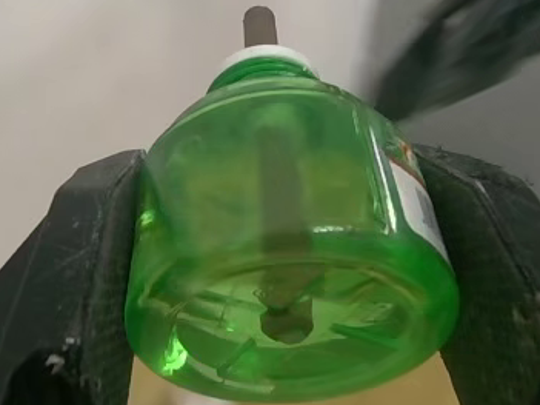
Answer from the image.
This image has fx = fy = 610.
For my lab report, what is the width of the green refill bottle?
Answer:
about 4.6cm
